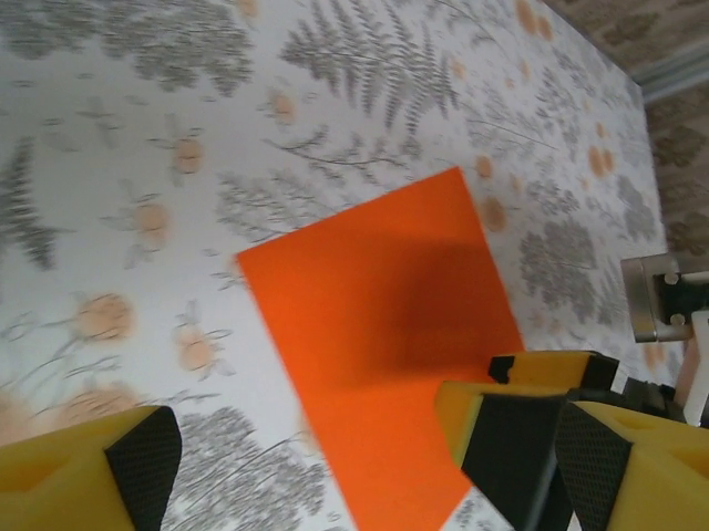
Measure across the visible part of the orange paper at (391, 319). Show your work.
Physical size ≈ 19.6 cm
Edge pixels: (347, 210), (462, 496)
Size in pixels = sqrt((462 - 347)^2 + (496 - 210)^2) = 308 px
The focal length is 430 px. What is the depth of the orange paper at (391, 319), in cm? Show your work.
Distance from the camera = focal length * physical size / size in pixels = 430 * 19.6 / 308 = 27.4 cm
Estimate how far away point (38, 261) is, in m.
0.153
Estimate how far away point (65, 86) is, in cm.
16.7
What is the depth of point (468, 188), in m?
0.328
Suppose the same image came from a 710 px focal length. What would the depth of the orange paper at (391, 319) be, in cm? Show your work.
Distance from the camera = focal length * physical size / size in pixels = 710 * 19.6 / 308 = 45.2 cm
